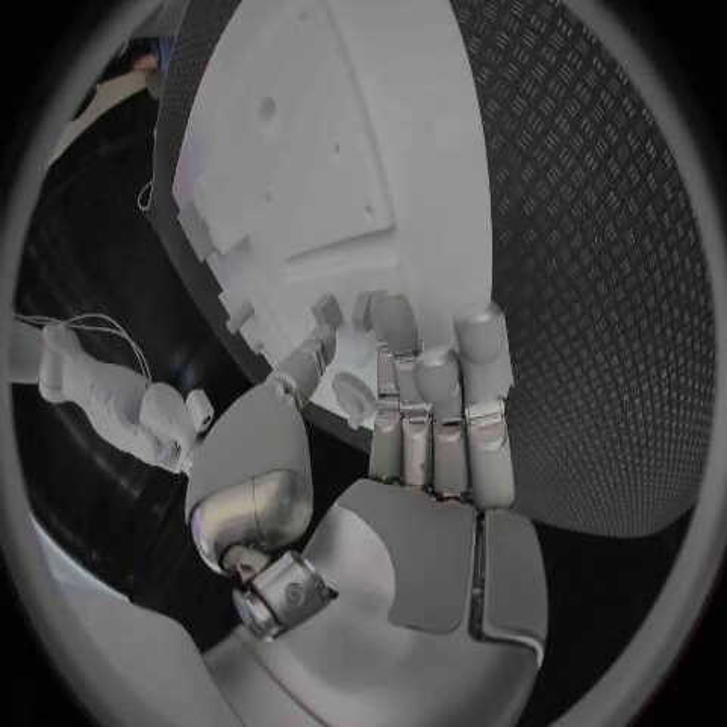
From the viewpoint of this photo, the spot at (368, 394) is 224 mm away.
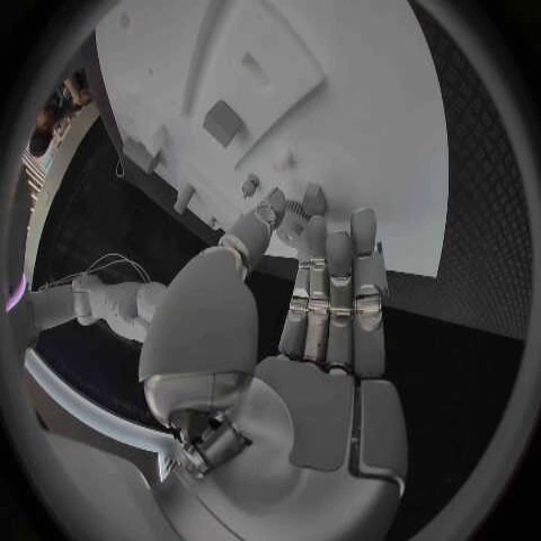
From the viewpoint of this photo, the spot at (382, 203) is 92 mm away.
